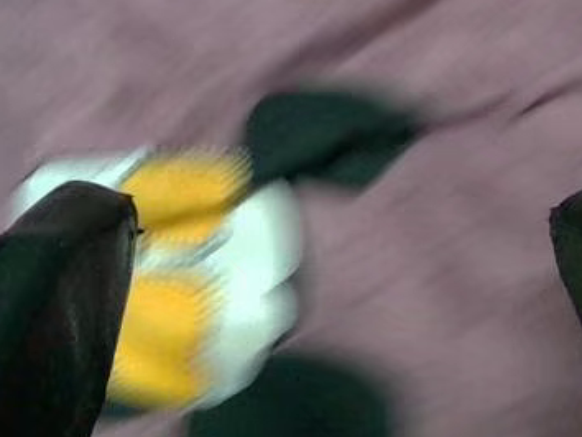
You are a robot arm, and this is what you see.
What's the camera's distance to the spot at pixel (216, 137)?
Around 17.8 centimeters.
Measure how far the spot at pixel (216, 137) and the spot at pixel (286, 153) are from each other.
Around 2.1 centimeters.
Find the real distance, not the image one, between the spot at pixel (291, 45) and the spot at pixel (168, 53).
Around 3.8 centimeters.
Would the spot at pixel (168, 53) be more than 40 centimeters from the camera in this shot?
No.
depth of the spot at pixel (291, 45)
Around 18.8 centimeters.
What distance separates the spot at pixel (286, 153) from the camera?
Around 17.0 centimeters.
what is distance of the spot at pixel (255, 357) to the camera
Around 15.4 centimeters.
